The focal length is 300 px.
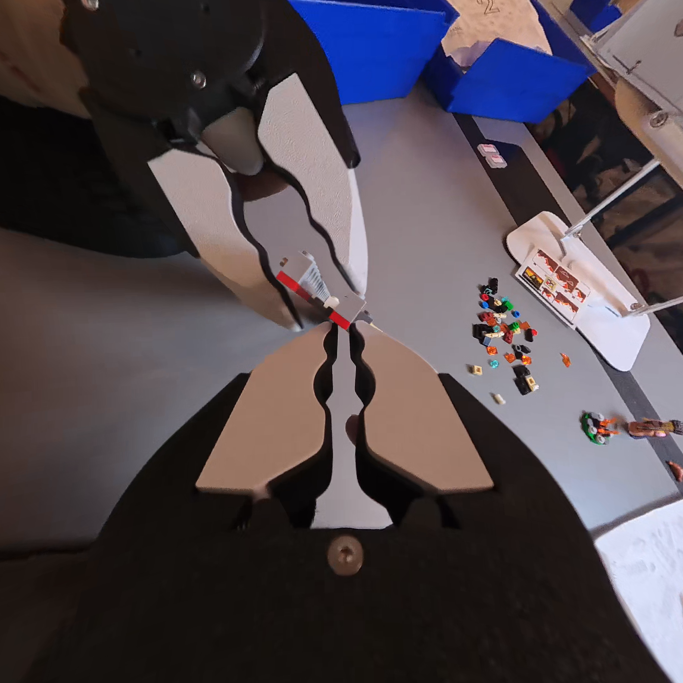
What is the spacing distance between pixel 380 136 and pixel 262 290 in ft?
1.213

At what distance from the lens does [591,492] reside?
0.277 metres

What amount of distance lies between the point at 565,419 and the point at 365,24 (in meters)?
0.455

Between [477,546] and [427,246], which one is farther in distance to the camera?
[427,246]

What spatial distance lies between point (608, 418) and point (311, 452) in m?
0.400

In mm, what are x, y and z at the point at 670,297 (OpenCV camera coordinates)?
(2409, -319, 2170)

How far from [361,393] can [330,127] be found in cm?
11.0

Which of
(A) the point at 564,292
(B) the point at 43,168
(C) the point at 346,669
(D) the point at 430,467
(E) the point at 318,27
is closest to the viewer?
(C) the point at 346,669

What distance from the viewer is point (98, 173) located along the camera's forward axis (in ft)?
0.732

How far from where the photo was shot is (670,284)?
2.270 meters

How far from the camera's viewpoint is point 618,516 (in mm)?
276

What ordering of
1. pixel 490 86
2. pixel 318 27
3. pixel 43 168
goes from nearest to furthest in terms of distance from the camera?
pixel 43 168
pixel 318 27
pixel 490 86

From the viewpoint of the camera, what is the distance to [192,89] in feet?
0.389

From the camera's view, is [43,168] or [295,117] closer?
[295,117]

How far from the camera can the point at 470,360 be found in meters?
0.294

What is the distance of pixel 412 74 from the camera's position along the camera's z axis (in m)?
0.425

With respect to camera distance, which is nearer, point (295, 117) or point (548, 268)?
point (295, 117)

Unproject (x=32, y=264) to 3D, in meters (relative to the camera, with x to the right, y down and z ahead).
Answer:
(-0.204, -0.050, 0.202)

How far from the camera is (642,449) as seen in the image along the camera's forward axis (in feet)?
1.059

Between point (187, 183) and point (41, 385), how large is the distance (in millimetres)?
152

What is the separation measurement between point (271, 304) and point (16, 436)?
0.525 feet

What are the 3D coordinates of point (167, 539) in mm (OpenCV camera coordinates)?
(-32, 36, 55)

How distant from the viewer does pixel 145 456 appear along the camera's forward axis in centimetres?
18.0
